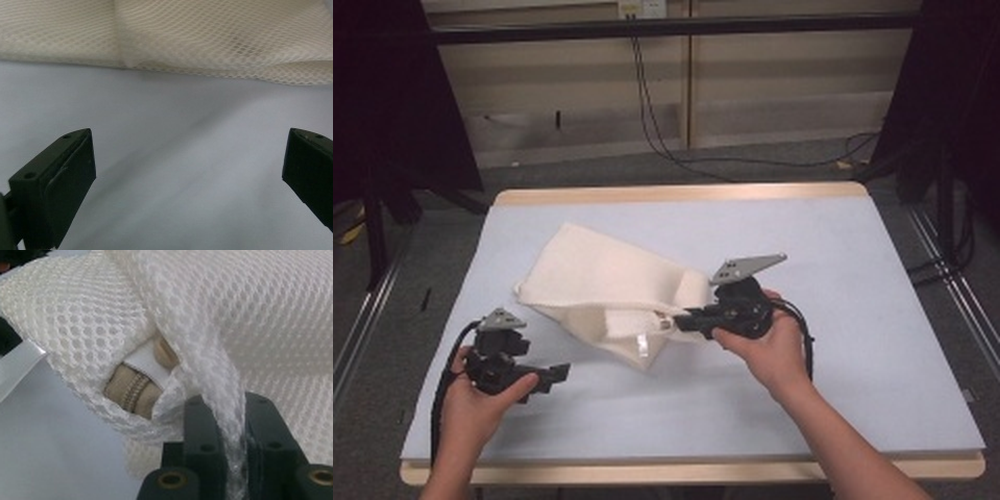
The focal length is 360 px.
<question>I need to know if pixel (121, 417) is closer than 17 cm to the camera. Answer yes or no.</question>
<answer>Yes</answer>
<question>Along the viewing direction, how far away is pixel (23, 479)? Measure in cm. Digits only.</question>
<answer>23.3</answer>
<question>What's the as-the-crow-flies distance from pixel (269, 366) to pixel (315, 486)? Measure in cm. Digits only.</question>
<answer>8.9</answer>
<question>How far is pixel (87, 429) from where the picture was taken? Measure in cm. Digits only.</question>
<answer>24.5</answer>
